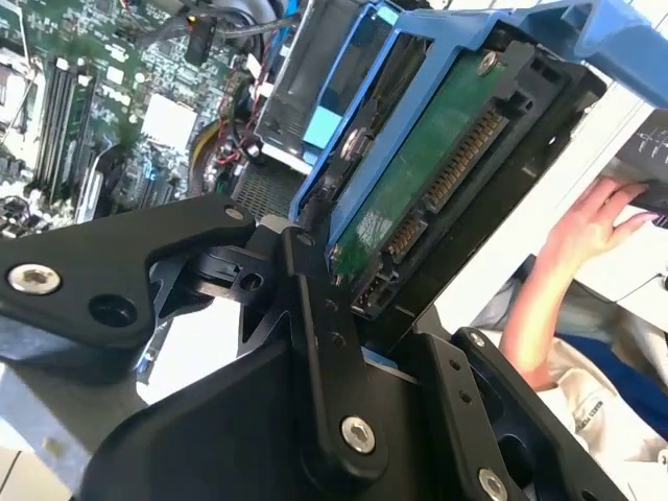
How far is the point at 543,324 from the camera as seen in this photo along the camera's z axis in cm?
71.0

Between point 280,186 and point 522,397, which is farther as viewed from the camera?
point 280,186

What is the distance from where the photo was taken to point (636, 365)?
94.8 centimetres

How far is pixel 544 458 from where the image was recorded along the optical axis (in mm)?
87

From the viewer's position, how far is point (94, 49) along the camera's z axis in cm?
38.2

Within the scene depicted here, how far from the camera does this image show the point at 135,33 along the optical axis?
0.377m

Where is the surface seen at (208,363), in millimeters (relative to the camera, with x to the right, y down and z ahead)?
(-119, 103, 387)

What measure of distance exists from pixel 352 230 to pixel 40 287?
0.076 meters

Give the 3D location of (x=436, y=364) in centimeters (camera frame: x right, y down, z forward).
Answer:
(2.3, 2.5, 9.2)

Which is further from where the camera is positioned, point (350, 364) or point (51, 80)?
point (51, 80)

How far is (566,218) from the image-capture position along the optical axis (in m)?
0.601

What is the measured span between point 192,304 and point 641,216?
2.116 feet

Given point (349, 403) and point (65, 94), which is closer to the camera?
point (349, 403)

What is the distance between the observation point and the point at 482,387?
0.106 meters

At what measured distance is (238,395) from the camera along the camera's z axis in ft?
0.222

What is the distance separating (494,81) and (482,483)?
76 millimetres

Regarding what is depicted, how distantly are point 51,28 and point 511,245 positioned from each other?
0.549 metres

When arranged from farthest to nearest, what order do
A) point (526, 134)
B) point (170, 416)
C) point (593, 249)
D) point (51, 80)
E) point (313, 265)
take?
1. point (593, 249)
2. point (51, 80)
3. point (313, 265)
4. point (526, 134)
5. point (170, 416)

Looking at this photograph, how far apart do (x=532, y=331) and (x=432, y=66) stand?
0.721 m

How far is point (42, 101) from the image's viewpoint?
0.402 metres

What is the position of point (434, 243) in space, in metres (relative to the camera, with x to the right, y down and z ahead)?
(0.023, -0.002, 0.095)

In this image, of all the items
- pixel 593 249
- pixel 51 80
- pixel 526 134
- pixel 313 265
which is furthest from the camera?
pixel 593 249

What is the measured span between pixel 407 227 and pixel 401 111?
0.126 feet
